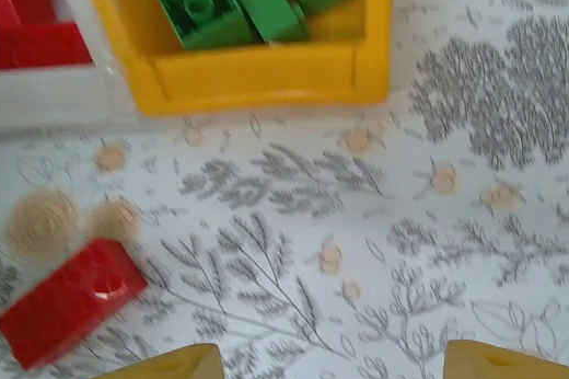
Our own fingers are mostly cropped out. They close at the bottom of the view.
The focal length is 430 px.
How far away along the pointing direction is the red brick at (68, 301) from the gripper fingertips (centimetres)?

9.5 centimetres.

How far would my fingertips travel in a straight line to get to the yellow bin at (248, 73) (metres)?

0.140 metres.

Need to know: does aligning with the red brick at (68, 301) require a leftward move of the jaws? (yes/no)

Yes.

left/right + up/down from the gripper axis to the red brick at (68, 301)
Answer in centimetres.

Left: 12.5 centimetres, then down: 5.9 centimetres.

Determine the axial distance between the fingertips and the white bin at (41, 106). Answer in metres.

0.136 metres.

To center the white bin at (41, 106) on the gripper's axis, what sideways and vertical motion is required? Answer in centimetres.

Left: 13.9 centimetres, then up: 2.6 centimetres.

